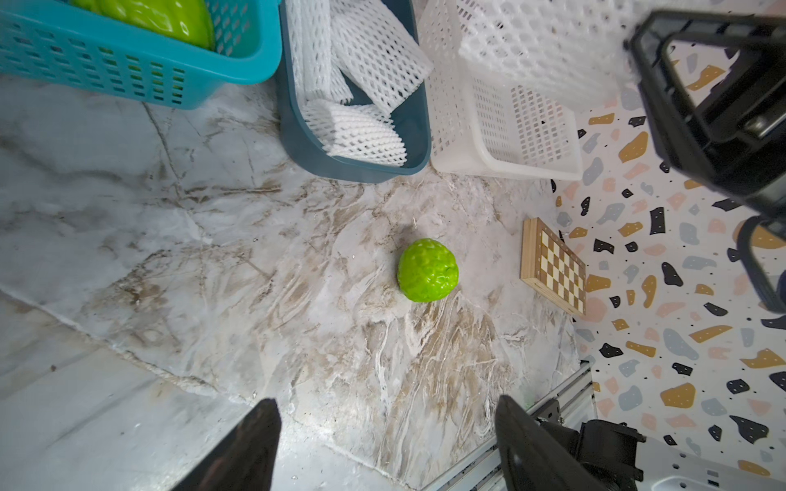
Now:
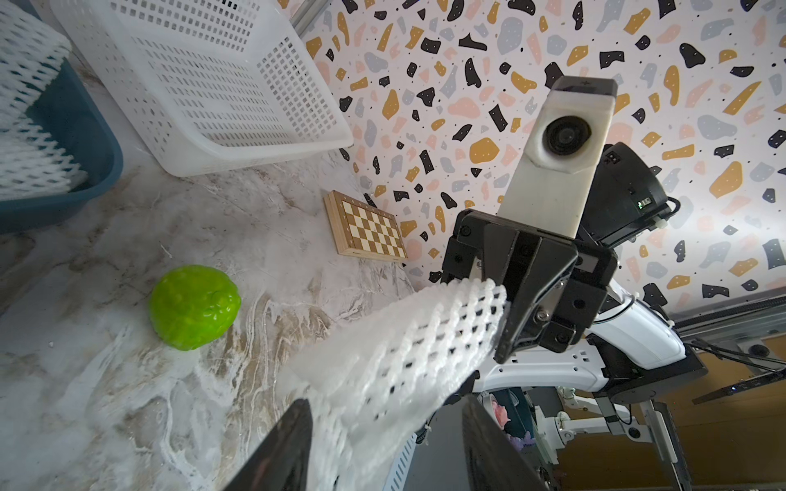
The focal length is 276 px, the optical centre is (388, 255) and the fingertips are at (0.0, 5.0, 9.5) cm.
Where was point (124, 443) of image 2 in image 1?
[362, 340]
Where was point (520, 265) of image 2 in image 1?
out of view
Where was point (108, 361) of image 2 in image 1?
[370, 282]
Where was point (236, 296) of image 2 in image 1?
[457, 278]
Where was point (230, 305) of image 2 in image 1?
[453, 282]
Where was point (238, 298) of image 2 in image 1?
[457, 280]
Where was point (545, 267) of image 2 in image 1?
out of view
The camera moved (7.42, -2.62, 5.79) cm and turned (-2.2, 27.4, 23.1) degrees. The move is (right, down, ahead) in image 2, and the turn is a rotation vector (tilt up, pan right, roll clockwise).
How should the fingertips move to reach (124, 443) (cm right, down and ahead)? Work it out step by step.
Same point in image 1: (362, 340)
Lens distortion: small
With the camera's turn undone = (362, 340) rotated by (2.2, -27.4, -23.1) degrees = (258, 372)
Shift in x = 258 - 124 = 134 px
Pixels from centre = 258 - 388 = -130 px
Depth = (focal length · move right - pixels from centre · move ahead) / shift = (276 · 7.42 - (-130) · 5.79) / 134 = (2047.92 - (-752.7)) / 134 = 2800.62 / 134 = 20.9 cm
Right of the camera ≈ -20.1 cm
Down from the camera ≈ 13.3 cm
From the fingertips = (right, down, depth) - fingertips = (-20.1, 13.3, 20.9) - (0.0, 5.0, 9.5) = (-20.1, 8.3, 11.4) cm
Between the fingers? no
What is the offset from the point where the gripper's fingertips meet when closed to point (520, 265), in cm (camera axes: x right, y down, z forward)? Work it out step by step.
Same point in image 1: out of view, so can't triangulate
Estimated depth ≈ 17.0 cm
Right of the camera = (x - centre x) · depth / focal length = (520 - 388) · 17.0 / 276 = 8.1 cm
Down from the camera = (y - centre y) · depth / focal length = (265 - 255) · 17.0 / 276 = 0.6 cm
From the fingertips = (right, down, depth) - fingertips = (8.1, 0.6, 17.0) - (0.0, 5.0, 9.5) = (8.1, -4.4, 7.5) cm
Between the fingers? no
